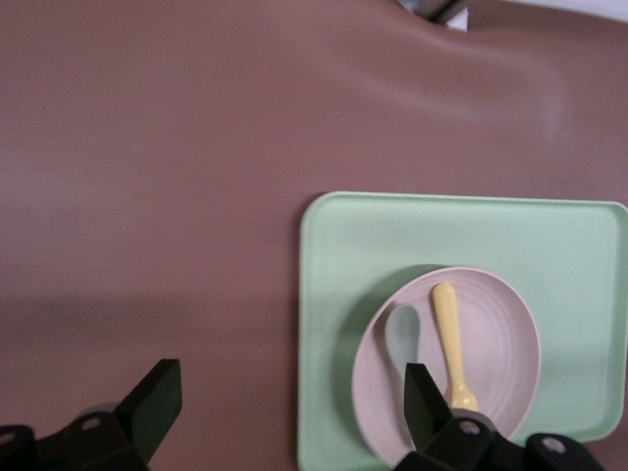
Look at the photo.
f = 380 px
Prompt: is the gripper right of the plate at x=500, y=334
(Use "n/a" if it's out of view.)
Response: No

